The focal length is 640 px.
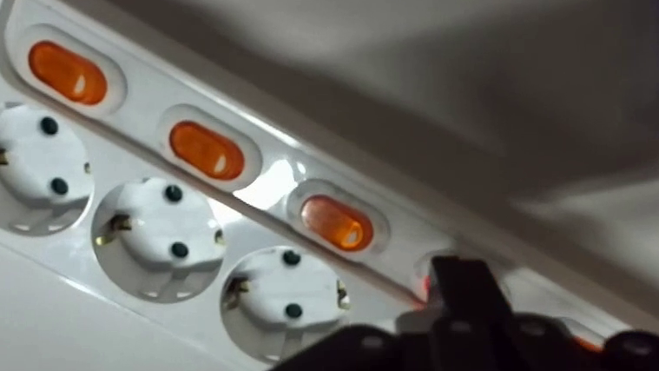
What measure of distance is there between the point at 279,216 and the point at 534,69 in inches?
3.65

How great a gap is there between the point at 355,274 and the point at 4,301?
142mm

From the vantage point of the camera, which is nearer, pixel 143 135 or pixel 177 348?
pixel 143 135

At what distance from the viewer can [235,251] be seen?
0.185 metres

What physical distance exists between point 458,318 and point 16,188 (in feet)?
0.477

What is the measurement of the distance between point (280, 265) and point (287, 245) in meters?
0.022

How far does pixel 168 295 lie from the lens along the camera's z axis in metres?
0.194

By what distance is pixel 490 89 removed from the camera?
0.204 m

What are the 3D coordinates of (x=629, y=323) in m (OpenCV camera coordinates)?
(0.091, 0.042, 0.188)

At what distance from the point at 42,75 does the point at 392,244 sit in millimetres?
106

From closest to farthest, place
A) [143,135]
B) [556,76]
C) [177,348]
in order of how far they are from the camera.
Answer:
[143,135]
[556,76]
[177,348]

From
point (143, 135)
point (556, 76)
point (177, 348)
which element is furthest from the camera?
point (177, 348)

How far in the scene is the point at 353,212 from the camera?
0.182 m

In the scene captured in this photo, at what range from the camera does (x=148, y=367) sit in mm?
243

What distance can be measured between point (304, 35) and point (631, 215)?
12.4 centimetres

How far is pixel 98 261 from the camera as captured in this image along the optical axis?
19.0 centimetres

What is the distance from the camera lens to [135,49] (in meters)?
0.175

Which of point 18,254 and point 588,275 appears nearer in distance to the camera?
point 18,254

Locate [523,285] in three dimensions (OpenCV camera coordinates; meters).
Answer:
(0.057, 0.030, 0.185)

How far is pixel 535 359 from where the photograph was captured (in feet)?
0.376

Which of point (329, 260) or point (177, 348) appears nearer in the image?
point (329, 260)

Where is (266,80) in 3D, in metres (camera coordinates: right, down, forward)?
(-0.020, -0.034, 0.209)

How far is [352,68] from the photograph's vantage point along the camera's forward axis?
0.675 ft
